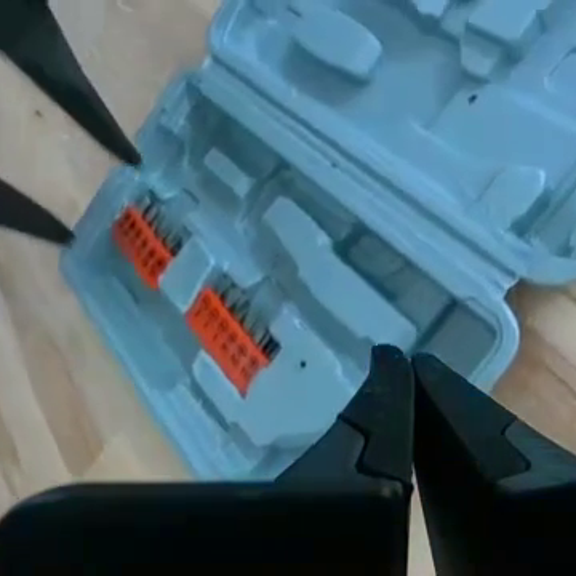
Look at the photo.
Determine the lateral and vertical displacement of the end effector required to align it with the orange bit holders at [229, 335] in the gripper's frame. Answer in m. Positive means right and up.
(-0.066, -0.034)
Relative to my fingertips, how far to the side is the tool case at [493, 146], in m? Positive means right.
+0.034
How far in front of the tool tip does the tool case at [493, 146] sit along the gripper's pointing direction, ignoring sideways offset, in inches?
3.7
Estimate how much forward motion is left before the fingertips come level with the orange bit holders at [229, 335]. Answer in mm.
93
